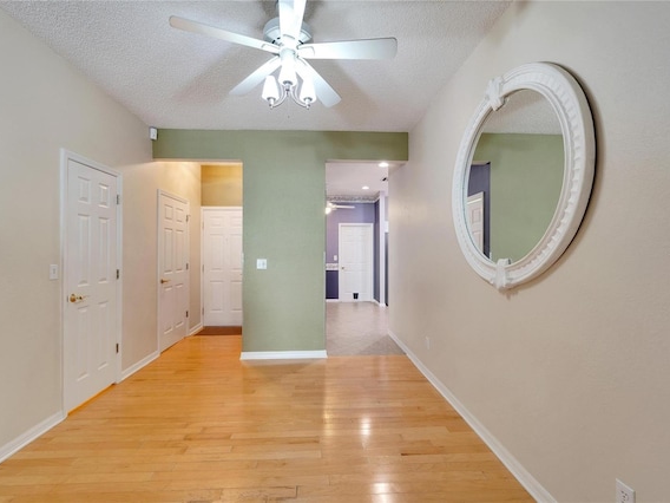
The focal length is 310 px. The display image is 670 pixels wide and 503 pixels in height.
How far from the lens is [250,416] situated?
2367 mm

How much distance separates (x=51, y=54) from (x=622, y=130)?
3.47 metres

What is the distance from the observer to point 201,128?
3632mm

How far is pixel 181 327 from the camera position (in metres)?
4.42

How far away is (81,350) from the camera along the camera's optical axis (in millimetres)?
2516

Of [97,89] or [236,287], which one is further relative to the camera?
[236,287]

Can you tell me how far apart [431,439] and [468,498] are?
47 cm

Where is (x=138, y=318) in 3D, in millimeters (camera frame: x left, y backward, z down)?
(2150, -3328, 730)

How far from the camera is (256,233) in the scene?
3.69 m

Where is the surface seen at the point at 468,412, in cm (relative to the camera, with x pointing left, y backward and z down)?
(-99, -228, 119)

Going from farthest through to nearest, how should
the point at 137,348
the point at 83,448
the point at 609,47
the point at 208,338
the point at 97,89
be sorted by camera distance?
the point at 208,338, the point at 137,348, the point at 97,89, the point at 83,448, the point at 609,47

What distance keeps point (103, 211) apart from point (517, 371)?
11.4ft

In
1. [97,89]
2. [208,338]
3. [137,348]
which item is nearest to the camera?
[97,89]

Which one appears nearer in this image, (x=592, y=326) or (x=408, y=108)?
(x=592, y=326)

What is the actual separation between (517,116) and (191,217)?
4473mm

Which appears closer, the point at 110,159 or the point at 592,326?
the point at 592,326

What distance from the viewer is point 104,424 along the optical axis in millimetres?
2261

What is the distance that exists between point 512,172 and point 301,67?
146 centimetres

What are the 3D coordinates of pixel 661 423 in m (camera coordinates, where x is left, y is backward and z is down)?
(-1.10, -1.04, 0.58)

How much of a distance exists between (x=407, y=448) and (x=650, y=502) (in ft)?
3.87

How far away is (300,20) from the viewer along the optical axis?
5.31 feet

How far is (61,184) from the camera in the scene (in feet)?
7.53

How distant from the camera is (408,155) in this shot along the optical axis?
3.79 metres
